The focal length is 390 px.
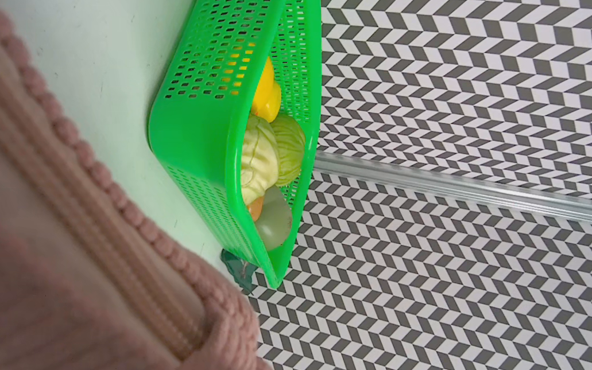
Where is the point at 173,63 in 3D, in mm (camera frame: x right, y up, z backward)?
(-105, 97, -318)

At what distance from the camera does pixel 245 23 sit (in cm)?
30.8

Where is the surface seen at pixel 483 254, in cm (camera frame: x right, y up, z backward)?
(34.5, -12.5, -82.1)

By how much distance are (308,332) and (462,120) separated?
0.447 metres

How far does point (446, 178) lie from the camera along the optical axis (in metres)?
0.851

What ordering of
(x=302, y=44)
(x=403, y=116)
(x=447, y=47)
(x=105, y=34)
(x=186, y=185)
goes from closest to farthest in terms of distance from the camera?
(x=105, y=34), (x=186, y=185), (x=302, y=44), (x=447, y=47), (x=403, y=116)

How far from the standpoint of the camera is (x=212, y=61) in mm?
301

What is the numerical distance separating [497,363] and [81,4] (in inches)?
31.73

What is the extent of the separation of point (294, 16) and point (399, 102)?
323mm

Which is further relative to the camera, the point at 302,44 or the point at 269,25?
the point at 302,44

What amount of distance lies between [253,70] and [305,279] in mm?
590

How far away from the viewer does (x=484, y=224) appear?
2.767 feet

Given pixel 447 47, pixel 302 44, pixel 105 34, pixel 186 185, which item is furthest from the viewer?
pixel 447 47

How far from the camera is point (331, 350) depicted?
2.474 ft

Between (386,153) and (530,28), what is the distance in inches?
14.02

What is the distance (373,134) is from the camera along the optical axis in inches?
31.25

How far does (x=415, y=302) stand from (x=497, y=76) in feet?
1.321

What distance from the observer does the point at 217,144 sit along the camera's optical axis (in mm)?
276

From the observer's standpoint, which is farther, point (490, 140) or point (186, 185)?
point (490, 140)

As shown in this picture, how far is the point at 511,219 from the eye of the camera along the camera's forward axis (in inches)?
33.33

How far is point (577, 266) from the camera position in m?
0.809

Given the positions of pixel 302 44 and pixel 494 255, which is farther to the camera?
pixel 494 255

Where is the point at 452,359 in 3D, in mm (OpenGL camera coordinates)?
(265, -289, -745)
